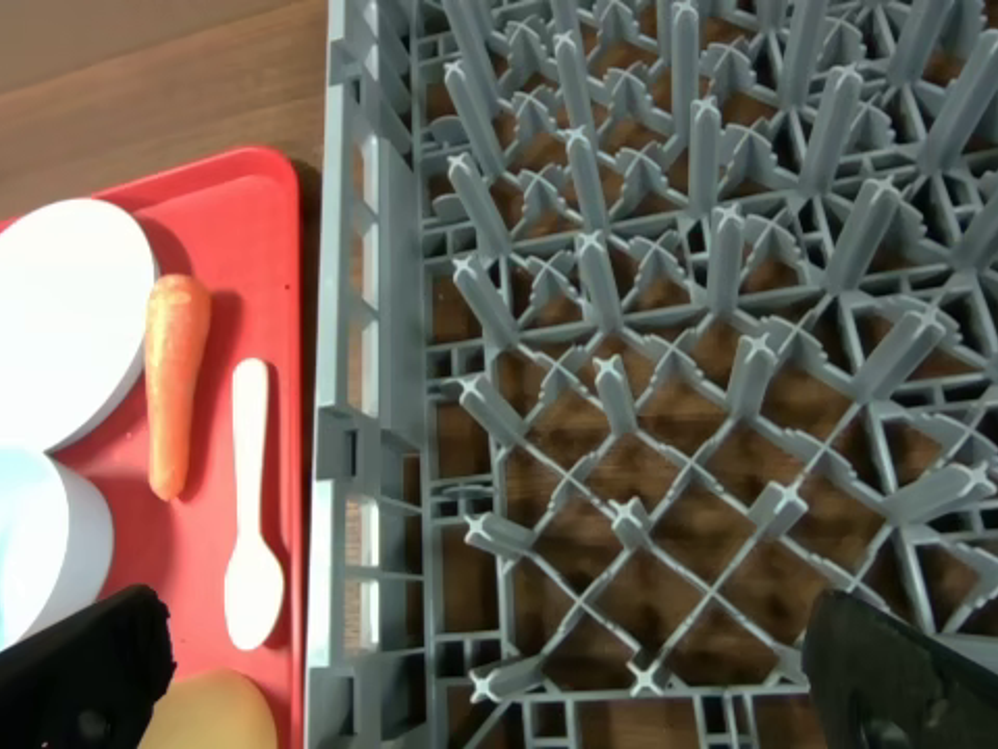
Along the direction of approach, how far does the grey rack at column 699, row 313 lie ahead of the tips? No need to be exact.
24 centimeters
hmm, the grey rack at column 699, row 313... left of my hand or right?
right
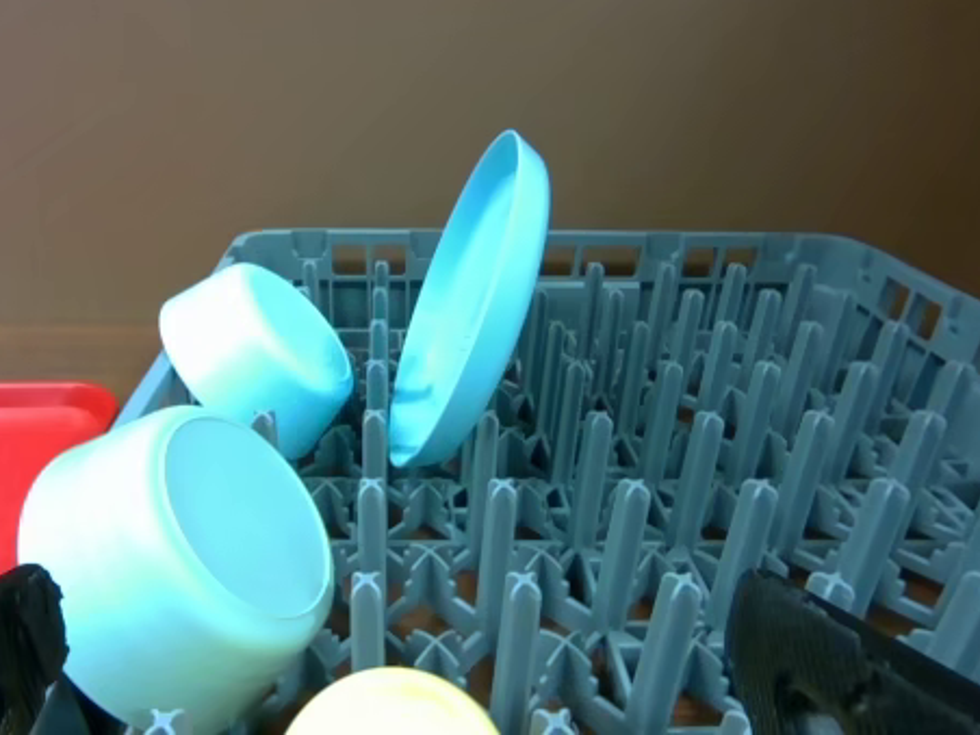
Along the direction of approach, how far does the upright plate at column 467, row 280 lie ahead of the tips? No need to be exact.
34 centimeters
hmm, the upright plate at column 467, row 280... left of my hand or right?
right
